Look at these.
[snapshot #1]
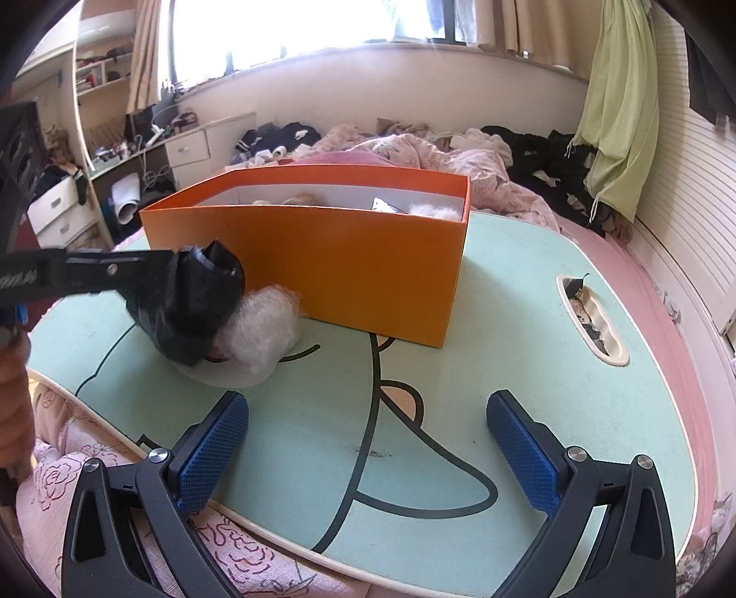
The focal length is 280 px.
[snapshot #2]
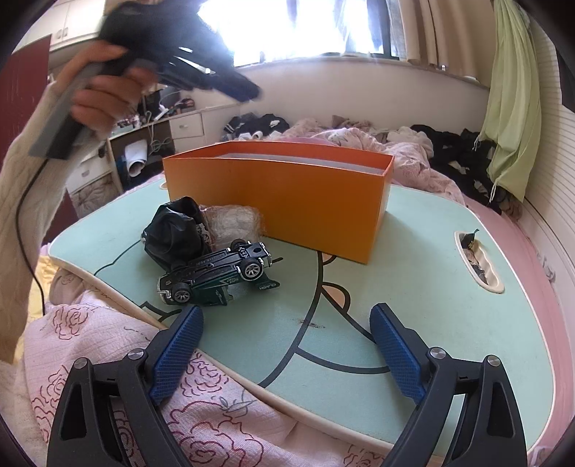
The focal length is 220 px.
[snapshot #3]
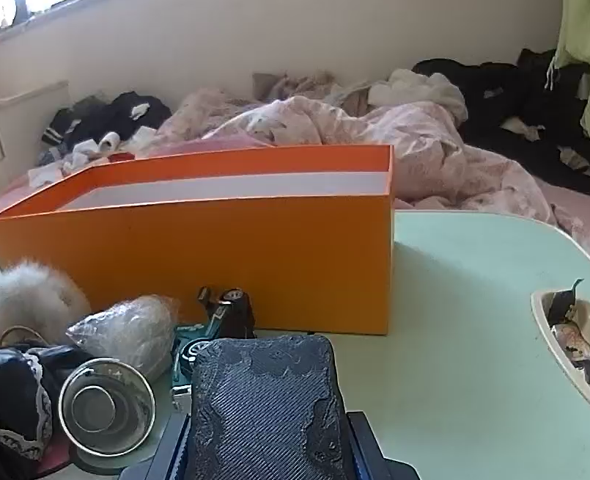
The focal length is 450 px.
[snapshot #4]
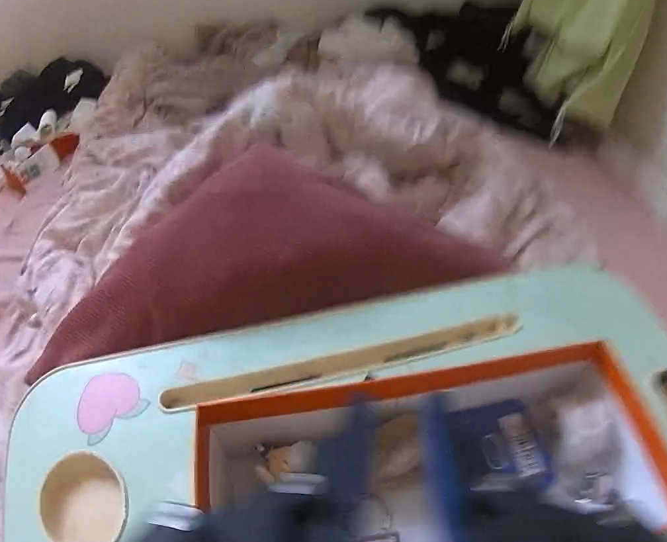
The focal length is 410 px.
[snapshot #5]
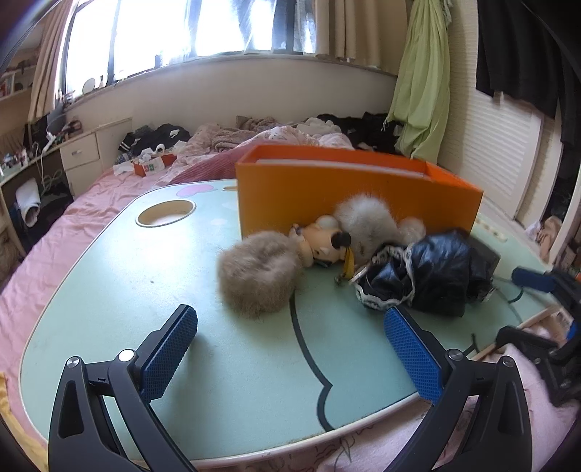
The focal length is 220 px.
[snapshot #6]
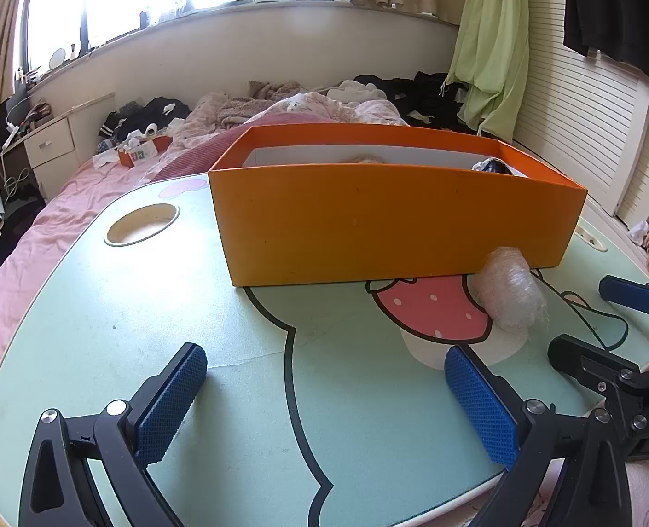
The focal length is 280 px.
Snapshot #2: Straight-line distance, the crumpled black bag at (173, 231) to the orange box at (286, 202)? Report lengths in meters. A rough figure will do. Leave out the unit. 0.09
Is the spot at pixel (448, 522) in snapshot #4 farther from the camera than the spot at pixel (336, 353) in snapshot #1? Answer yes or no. no
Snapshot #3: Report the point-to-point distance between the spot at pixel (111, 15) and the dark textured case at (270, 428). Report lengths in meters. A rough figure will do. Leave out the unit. 1.70
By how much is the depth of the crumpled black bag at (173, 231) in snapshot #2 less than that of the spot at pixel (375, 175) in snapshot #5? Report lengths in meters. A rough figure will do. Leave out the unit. 0.03
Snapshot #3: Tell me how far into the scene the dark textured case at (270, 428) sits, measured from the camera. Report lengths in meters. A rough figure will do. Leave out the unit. 0.09
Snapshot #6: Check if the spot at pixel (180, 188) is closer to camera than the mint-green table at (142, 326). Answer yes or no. no
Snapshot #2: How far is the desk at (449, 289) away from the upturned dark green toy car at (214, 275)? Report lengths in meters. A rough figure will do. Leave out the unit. 0.17
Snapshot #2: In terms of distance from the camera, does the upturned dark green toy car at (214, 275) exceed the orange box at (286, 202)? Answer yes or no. no
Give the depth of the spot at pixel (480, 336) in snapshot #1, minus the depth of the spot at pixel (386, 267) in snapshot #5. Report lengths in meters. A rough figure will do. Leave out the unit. 0.04
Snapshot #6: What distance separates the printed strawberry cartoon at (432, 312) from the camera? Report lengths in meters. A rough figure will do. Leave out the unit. 0.15
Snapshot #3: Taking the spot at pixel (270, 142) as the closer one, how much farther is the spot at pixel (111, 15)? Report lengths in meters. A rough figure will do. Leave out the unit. 0.71
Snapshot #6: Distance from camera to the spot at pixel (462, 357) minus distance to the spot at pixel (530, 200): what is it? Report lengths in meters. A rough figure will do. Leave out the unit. -0.04
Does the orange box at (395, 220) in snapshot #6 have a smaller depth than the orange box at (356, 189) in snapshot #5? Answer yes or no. yes
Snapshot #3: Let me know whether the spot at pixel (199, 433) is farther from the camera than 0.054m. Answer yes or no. yes
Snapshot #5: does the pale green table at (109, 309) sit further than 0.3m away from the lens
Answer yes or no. no
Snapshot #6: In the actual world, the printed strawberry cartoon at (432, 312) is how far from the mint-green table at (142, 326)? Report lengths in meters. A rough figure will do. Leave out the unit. 0.16
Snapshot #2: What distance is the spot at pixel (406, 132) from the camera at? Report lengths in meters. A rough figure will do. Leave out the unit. 0.97
